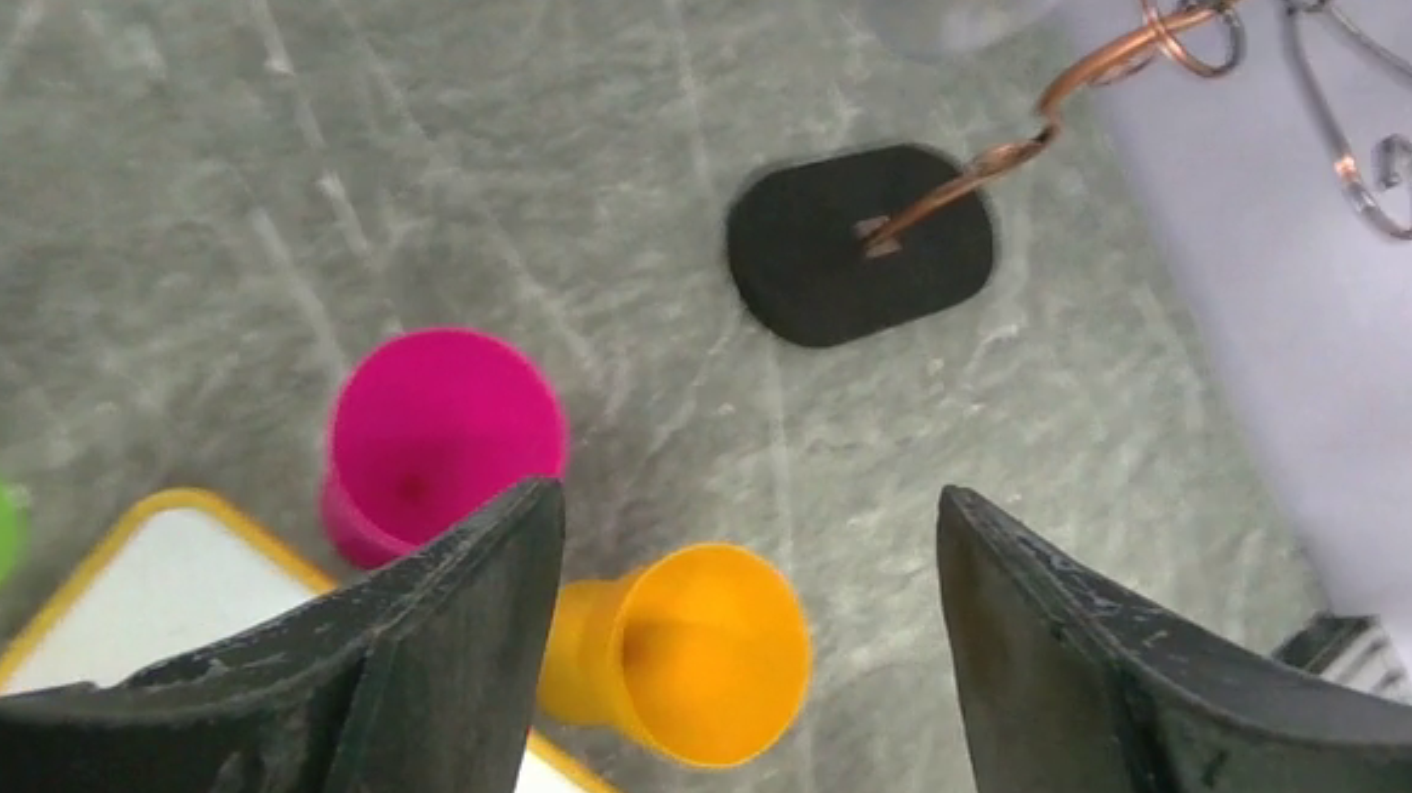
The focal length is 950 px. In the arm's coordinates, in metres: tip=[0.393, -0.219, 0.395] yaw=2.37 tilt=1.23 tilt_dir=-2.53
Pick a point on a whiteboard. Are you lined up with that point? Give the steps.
Whiteboard: pixel (185, 575)
Spot straight below the gripper: (416, 630)
Offset right in the image: about -0.095 m
Offset up in the image: about 0.008 m
Image right, in the arm's axes = (cos(yaw), sin(yaw)) = (cos(2.37), sin(2.37)) = (-0.717, 0.697)
Image up, in the arm's axes = (-sin(yaw), cos(yaw)) = (-0.697, -0.717)
Move = offset right * image right + offset up * image up = -0.095 * (-0.717, 0.697) + 0.008 * (-0.697, -0.717) = (0.063, -0.072) m
Target = tip + move = (0.393, -0.219) + (0.063, -0.072) = (0.456, -0.291) m
Distance to move = sqrt(0.063^2 + (-0.072)^2) = 0.096 m
Lined up (within 0.02 m)? 0.096 >= 0.02, so no
